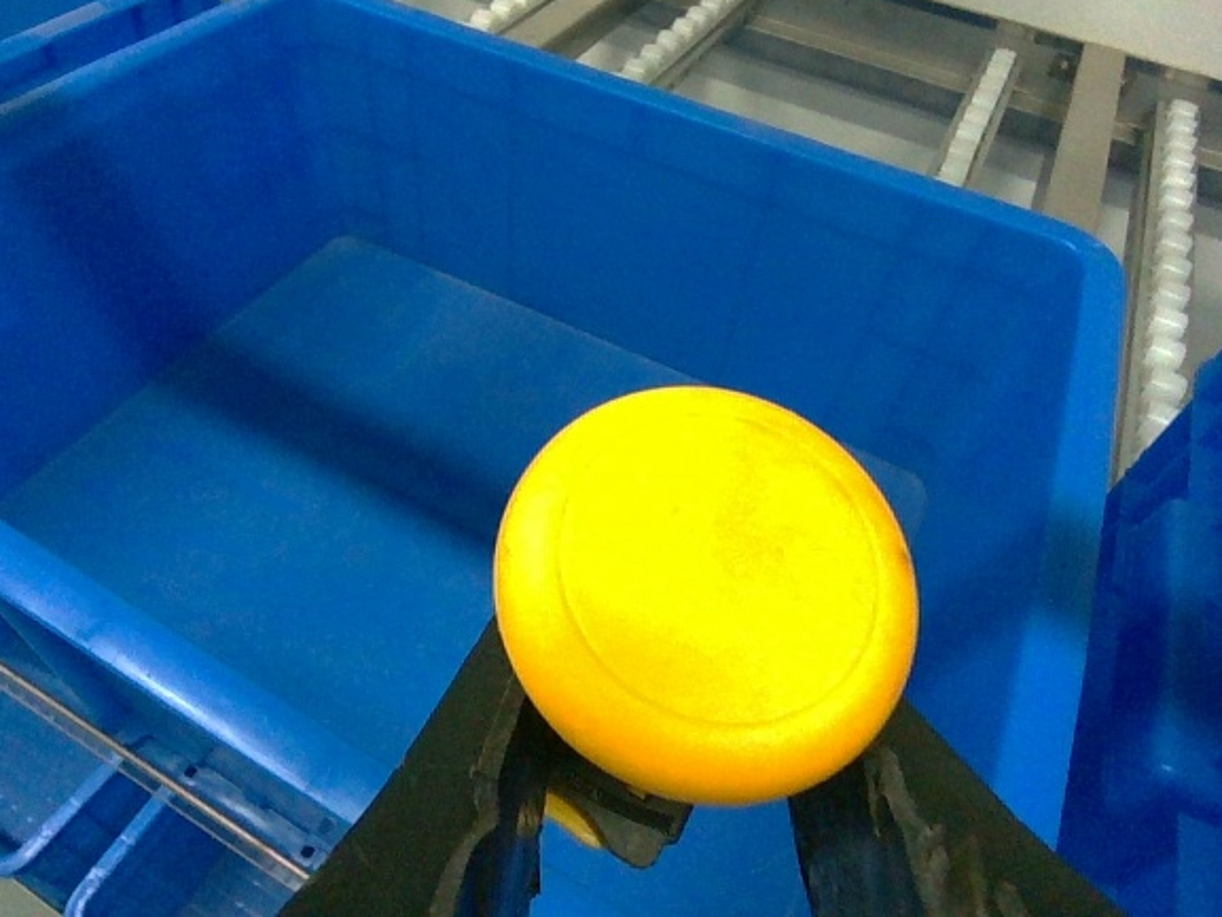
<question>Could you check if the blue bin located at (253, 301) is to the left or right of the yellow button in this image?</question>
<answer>Left.</answer>
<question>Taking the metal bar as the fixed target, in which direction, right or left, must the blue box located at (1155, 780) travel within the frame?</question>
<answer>Left.</answer>
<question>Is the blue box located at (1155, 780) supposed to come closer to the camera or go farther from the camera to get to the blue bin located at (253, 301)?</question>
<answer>Farther.</answer>
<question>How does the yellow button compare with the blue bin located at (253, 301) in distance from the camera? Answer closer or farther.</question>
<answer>Closer.</answer>
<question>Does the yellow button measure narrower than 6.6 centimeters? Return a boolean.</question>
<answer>True</answer>
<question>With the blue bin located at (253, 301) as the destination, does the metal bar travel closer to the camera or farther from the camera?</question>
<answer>Closer.</answer>
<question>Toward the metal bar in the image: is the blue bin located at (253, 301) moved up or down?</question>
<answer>Up.</answer>
